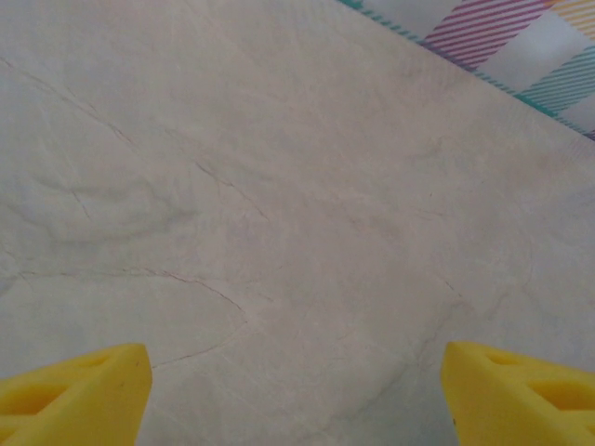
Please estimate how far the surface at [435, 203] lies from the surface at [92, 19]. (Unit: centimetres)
About 26.4 centimetres
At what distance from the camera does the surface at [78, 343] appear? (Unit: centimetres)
About 14.7 centimetres
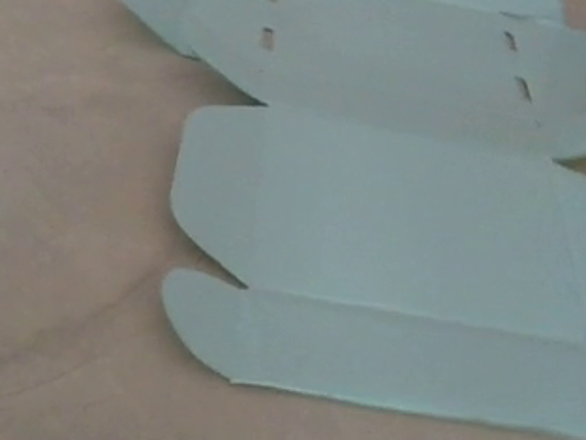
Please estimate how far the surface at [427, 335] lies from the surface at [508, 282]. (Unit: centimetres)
About 5.1 centimetres
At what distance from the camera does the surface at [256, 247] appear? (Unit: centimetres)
About 30.1 centimetres
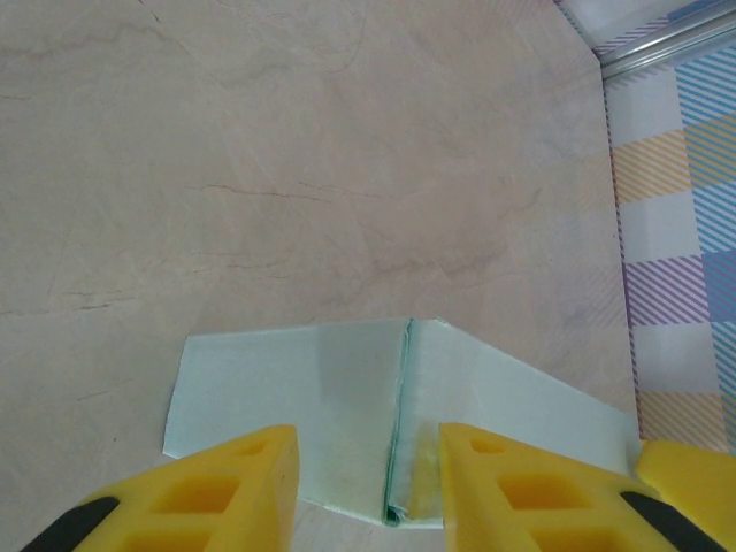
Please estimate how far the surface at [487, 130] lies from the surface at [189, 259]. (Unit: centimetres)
About 26.8 centimetres
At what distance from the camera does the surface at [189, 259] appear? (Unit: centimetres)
About 16.7 centimetres
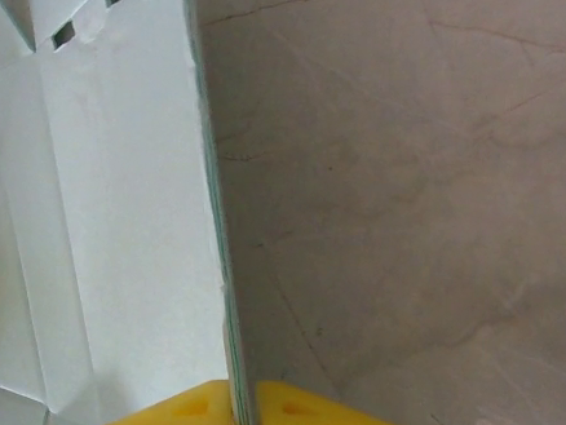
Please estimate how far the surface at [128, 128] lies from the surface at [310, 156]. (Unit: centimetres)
About 6.1 centimetres
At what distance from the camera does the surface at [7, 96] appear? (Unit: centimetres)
About 19.0 centimetres
